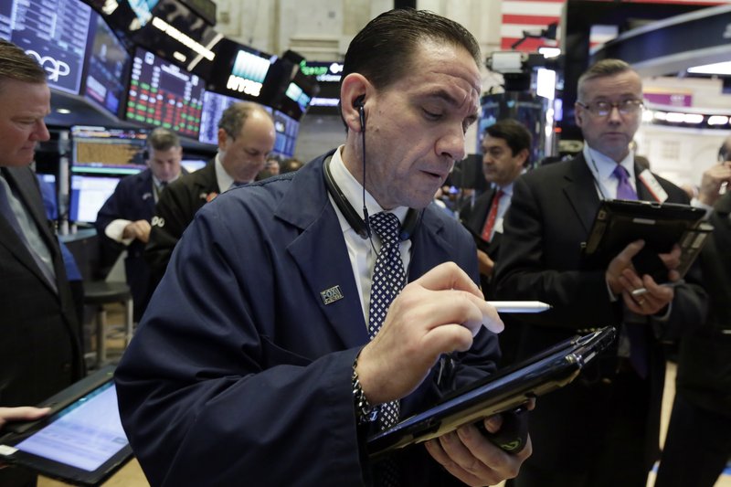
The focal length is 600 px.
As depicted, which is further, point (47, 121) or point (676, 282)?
point (47, 121)

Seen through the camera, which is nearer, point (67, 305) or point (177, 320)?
point (177, 320)

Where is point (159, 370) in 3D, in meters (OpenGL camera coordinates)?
(-0.31, -0.19, -0.91)

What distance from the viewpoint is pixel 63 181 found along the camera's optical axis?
5.57 m

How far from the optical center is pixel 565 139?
4.46 metres

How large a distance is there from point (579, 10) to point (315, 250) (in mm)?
4309

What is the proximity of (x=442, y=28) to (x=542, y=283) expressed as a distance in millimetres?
1187

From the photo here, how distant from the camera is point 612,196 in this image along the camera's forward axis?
226 centimetres

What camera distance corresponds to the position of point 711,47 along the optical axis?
15.3 feet

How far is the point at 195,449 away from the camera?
2.82 feet

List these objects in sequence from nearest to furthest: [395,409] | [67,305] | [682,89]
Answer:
[395,409] → [67,305] → [682,89]

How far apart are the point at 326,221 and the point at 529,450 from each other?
545 mm

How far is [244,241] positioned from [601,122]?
1681 mm

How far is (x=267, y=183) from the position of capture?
1234mm

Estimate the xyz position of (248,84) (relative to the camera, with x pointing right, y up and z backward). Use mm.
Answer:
(-1481, 2020, -7613)

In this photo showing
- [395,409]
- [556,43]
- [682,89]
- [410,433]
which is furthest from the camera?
[682,89]

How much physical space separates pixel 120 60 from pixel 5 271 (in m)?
4.03

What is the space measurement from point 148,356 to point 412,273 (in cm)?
55

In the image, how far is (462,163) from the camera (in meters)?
5.27

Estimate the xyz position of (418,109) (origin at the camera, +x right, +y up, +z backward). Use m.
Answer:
(0.10, 0.25, -1.12)

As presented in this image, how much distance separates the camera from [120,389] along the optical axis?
0.95 m

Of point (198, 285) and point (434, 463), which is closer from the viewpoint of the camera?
point (198, 285)

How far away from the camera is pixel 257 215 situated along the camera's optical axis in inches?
43.3
